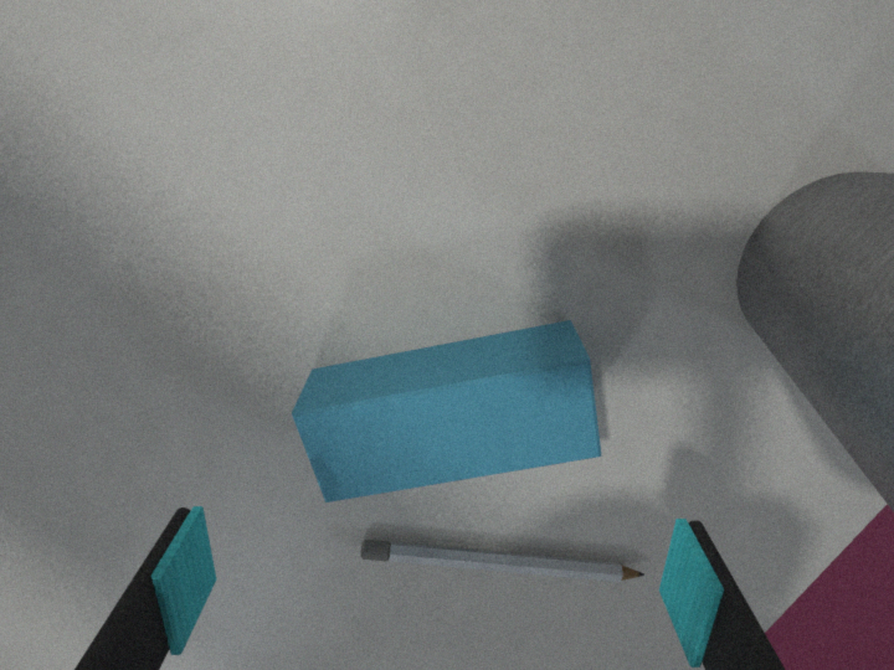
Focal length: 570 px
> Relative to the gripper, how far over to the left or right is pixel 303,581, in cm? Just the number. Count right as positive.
-5.8
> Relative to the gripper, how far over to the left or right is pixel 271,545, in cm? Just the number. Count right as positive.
-6.9
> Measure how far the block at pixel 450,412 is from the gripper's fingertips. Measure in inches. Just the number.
1.9
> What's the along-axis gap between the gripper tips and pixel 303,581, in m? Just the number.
0.080
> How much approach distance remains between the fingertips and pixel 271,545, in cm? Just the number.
8.0
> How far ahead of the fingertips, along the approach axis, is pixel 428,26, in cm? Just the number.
7.8
